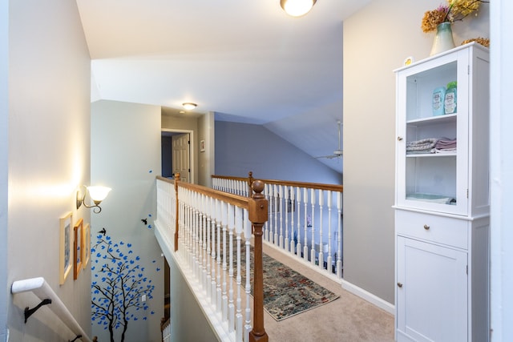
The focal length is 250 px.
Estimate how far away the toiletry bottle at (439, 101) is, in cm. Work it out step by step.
Edge pixels: (439, 87), (437, 115)
Real size: about 16.4 cm
Size in pixels = sqrt((439 - 437)^2 + (115 - 87)^2) = 28 px
Depth = focal length * real size / size in pixels = 250 * 16.4 / 28 = 146.4 cm
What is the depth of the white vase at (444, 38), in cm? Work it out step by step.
Edge pixels: (442, 22), (442, 52)
Real size: about 17.6 cm
Size in pixels = 52 - 22 = 30 px
Depth = focal length * real size / size in pixels = 250 * 17.6 / 30 = 146.7 cm
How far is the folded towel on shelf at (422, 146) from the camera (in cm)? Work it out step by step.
Edge pixels: (406, 146), (436, 144)
Real size: about 18.3 cm
Size in pixels = sqrt((436 - 406)^2 + (146 - 144)^2) = 30 px
Depth = focal length * real size / size in pixels = 250 * 18.3 / 30 = 152.5 cm
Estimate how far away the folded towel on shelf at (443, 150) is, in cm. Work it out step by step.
Edge pixels: (431, 150), (456, 150)
Real size: about 14.2 cm
Size in pixels = 456 - 431 = 25 px
Depth = focal length * real size / size in pixels = 250 * 14.2 / 25 = 142.0 cm
